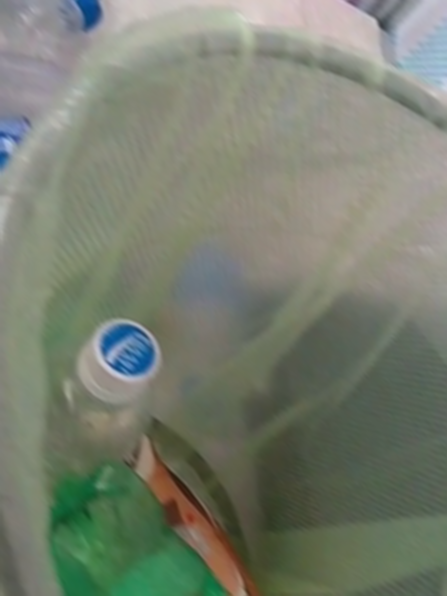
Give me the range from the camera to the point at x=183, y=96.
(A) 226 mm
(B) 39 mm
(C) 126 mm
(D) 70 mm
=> (A)
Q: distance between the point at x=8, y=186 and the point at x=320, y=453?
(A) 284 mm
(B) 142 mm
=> (A)
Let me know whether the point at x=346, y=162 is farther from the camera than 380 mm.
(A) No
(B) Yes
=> (A)
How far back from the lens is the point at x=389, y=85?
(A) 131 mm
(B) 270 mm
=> (B)
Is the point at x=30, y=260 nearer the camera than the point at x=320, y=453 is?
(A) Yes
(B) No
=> (A)
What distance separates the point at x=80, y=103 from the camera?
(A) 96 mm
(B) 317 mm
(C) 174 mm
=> (C)
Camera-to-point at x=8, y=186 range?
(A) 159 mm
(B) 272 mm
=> (A)
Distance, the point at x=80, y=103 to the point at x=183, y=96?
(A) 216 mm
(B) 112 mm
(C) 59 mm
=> (C)
